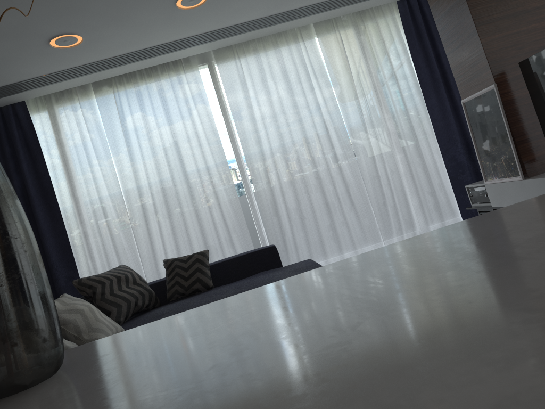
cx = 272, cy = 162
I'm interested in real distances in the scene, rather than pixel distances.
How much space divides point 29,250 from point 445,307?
248 inches

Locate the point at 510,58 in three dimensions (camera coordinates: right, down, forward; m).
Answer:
(1.71, -0.74, 3.37)

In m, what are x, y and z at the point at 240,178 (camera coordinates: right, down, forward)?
(-0.34, 0.17, 4.97)

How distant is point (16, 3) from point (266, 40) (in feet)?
8.42

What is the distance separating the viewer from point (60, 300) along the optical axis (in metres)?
2.85

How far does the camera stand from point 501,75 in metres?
3.35

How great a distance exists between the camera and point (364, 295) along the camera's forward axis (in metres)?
0.44

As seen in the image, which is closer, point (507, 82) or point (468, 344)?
point (468, 344)

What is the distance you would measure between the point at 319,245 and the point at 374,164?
1.02 meters

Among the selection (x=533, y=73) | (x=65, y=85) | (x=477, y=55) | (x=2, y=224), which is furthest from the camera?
(x=2, y=224)

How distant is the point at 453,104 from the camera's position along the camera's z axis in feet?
16.7

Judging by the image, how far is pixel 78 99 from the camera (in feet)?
15.7

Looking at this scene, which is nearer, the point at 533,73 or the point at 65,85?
the point at 533,73

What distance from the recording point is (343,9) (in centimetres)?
487

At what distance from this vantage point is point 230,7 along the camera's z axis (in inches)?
158

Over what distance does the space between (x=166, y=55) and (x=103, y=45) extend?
2.46 feet

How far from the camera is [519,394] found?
20 cm

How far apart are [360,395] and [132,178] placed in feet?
15.8

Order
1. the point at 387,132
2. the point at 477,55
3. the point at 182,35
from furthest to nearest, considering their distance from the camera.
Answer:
1. the point at 387,132
2. the point at 182,35
3. the point at 477,55

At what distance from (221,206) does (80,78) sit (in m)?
1.85

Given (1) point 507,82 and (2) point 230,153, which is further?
(2) point 230,153

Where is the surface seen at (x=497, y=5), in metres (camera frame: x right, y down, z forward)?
(1.63, -1.14, 3.41)

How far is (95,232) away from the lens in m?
4.73
